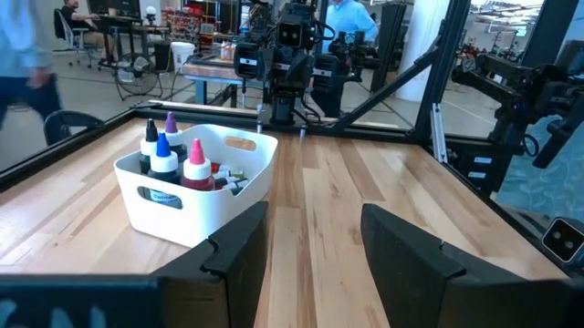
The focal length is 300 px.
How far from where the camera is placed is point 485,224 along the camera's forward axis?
0.463m

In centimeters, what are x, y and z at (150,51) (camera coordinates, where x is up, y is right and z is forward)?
(142.8, -176.9, 360.4)

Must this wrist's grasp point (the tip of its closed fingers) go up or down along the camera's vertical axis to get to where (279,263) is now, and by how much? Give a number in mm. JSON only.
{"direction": "down", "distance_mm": 91}

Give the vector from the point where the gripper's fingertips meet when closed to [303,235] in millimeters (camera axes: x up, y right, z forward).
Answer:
(-70, 2, 278)

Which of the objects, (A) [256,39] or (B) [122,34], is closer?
(A) [256,39]

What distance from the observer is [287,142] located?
0.706 metres

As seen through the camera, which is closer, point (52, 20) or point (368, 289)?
point (368, 289)

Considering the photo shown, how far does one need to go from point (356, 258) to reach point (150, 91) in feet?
11.664

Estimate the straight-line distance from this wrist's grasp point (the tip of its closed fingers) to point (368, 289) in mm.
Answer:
248

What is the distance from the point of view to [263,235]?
3.46 inches

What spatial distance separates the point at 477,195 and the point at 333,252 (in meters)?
0.360

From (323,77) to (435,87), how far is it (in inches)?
13.24

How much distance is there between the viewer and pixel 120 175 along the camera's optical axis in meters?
0.324

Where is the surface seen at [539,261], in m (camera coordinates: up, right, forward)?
(-0.126, 0.330, 0.392)

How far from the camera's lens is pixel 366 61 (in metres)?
2.433

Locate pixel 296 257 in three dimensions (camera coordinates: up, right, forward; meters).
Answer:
(-0.107, 0.002, 0.351)

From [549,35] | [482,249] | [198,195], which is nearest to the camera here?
[198,195]

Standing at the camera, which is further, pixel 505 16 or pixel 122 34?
pixel 122 34

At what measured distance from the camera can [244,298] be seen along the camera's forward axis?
70mm

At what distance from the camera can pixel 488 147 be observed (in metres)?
0.818

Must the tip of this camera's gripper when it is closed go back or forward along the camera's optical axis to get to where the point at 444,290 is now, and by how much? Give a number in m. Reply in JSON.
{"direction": "back", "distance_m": 0.049}

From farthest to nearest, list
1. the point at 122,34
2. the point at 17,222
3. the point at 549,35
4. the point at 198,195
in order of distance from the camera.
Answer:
the point at 122,34
the point at 549,35
the point at 17,222
the point at 198,195

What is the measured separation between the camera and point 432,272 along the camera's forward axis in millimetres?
64

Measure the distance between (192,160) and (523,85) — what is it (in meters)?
0.823

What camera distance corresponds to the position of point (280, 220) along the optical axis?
41.2cm

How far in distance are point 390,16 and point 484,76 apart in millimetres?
2254

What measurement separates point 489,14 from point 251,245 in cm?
387.0
